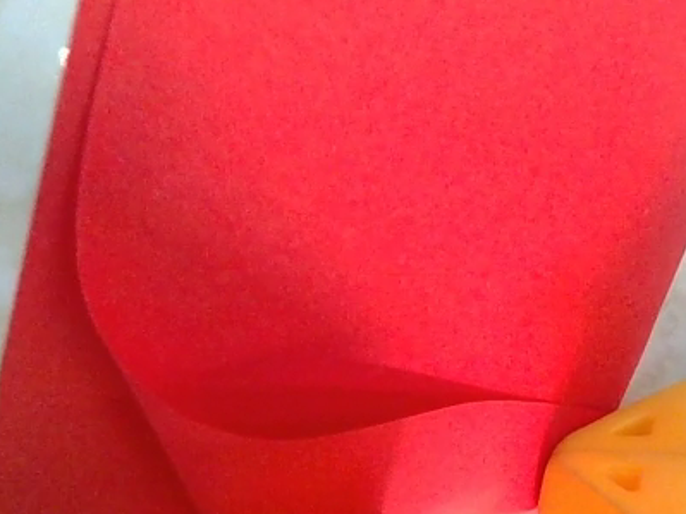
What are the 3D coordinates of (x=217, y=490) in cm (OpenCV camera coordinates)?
(-1.4, 2.6, 7.3)

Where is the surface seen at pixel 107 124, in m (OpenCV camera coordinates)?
(-0.019, -0.011, 0.057)

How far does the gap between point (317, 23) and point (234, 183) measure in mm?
17

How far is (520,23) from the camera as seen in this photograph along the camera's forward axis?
7.8 centimetres

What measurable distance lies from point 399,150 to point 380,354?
0.024 metres

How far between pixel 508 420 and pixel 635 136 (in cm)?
4.4

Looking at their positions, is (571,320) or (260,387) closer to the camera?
(260,387)

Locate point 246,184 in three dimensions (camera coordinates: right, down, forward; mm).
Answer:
(-9, -7, 66)

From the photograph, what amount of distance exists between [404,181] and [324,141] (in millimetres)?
11

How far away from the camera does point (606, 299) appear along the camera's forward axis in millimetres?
103

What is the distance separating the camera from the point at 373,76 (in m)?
0.070

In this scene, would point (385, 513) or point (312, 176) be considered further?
point (385, 513)

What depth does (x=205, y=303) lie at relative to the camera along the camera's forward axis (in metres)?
0.066

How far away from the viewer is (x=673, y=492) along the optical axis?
0.081m

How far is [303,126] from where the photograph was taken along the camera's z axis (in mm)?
67

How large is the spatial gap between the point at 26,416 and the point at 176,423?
0.014 meters

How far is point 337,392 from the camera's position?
0.256 feet

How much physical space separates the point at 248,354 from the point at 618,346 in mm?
67

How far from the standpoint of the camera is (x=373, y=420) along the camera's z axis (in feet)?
0.271

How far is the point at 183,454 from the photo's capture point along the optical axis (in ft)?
0.228

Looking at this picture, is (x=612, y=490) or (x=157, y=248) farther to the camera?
(x=612, y=490)
